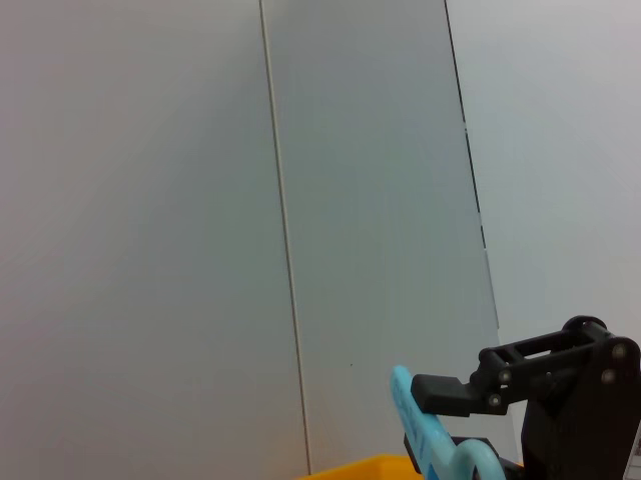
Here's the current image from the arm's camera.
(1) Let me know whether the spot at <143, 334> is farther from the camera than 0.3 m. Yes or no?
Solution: yes
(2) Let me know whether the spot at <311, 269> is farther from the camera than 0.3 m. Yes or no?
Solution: yes
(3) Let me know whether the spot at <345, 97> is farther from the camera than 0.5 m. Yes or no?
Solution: yes
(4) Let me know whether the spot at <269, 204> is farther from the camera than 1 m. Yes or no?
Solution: no
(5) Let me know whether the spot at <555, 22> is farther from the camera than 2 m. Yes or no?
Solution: no
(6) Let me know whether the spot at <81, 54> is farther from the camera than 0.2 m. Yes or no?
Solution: yes
